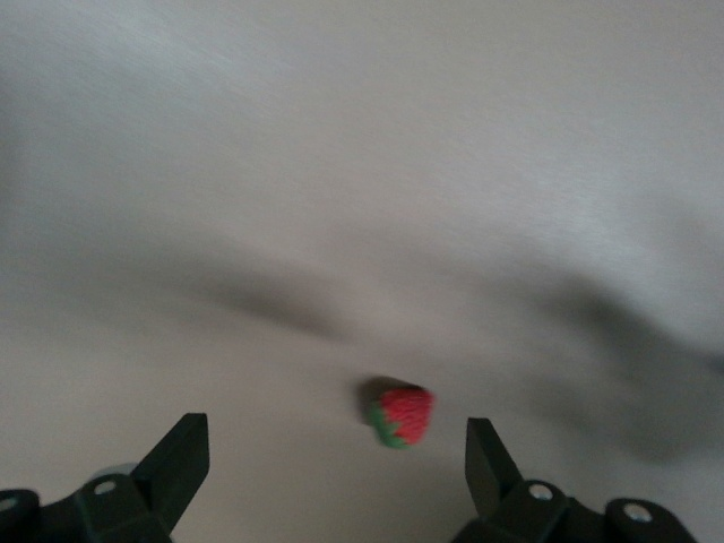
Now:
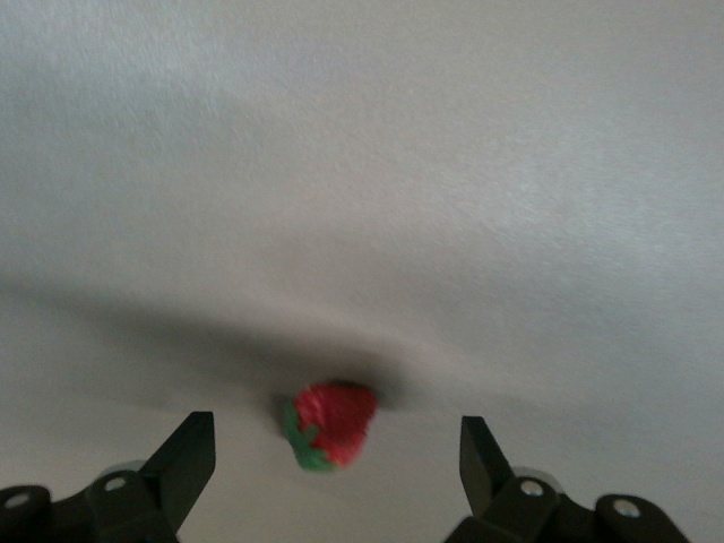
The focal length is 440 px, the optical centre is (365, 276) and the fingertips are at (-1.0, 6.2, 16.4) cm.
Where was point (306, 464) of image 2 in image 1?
[386, 441]
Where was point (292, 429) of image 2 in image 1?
[377, 419]
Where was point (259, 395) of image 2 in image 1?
[350, 390]
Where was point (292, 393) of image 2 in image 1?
[373, 389]
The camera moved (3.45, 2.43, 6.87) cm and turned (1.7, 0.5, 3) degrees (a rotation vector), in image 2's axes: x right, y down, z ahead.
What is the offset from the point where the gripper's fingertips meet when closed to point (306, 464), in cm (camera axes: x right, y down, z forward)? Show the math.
Same point in image 1: (386, 441)
Lens distortion: small
Without the rotation = (386, 441) rotated by (-1.7, -0.5, -3) degrees = (391, 455)
Parallax in x = 391 − 306 = 85 px
Pixels from centre = 391 − 365 = 26 px
Depth = (focal length × move right − pixels from centre × move ahead) / parallax = (440 × 3.45 − 26 × 6.87) / 85 = (1518 − 178.62) / 85 = 1339.38 / 85 = 15.8 cm
Right of the camera = (x − centre x) × depth / focal length = (306 − 365) × 15.8 / 440 = -2.1 cm
Down from the camera = (y − centre y) × depth / focal length = (464 − 276) × 15.8 / 440 = 6.8 cm
From the fingertips = (right, down, depth) − fingertips = (-2.1, 6.8, 15.8) − (-1.0, 6.2, 16.4) = (-1.1, 0.6, -0.6) cm
Between the fingers? yes
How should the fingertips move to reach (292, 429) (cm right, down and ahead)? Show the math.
Same point in image 1: (377, 419)
Lens distortion: small
Without the rotation = (377, 419) rotated by (-1.7, -0.5, -3) degrees = (381, 433)
Parallax in x = 381 − 292 = 89 px
Pixels from centre = 381 − 365 = 16 px
Depth = (focal length × move right − pixels from centre × move ahead) / parallax = (440 × 3.45 − 16 × 6.87) / 89 = (1518 − 109.92) / 89 = 1408.08 / 89 = 15.8 cm
Right of the camera = (x − centre x) × depth / focal length = (292 − 365) × 15.8 / 440 = -2.6 cm
Down from the camera = (y − centre y) × depth / focal length = (429 − 276) × 15.8 / 440 = 5.5 cm
From the fingertips = (right, down, depth) − fingertips = (-2.6, 5.5, 15.8) − (-1.0, 6.2, 16.4) = (-1.6, -0.7, -0.6) cm
Between the fingers? yes
